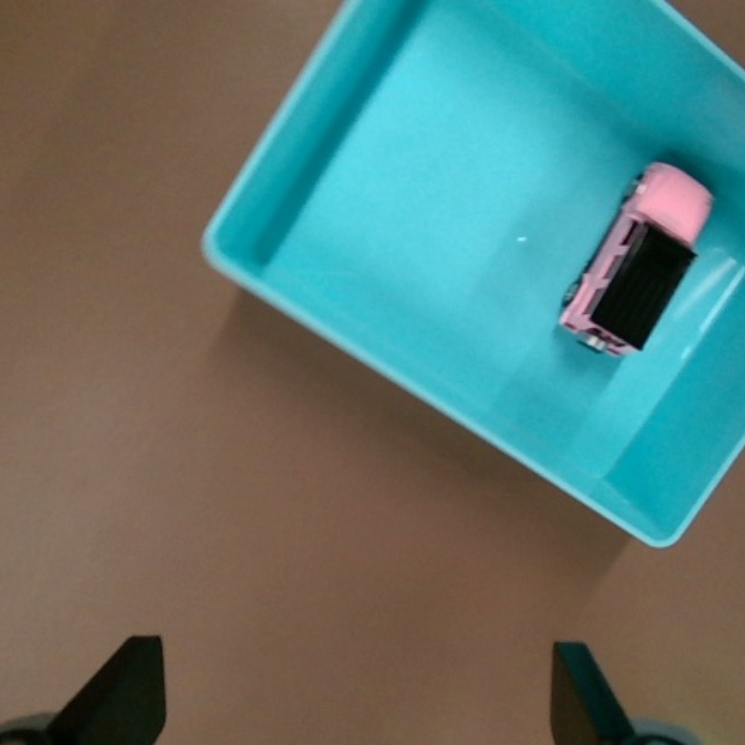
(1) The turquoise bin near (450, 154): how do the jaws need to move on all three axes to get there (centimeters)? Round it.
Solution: 4 right; 20 up; 29 forward
